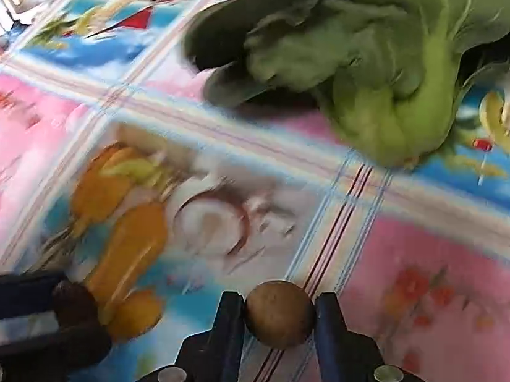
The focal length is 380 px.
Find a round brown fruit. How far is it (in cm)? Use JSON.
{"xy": [279, 322], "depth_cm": 11.2}
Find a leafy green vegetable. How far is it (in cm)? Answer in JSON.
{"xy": [389, 59], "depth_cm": 10.4}
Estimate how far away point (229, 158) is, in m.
0.17
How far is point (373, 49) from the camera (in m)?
0.10
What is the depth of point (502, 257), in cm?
13.0
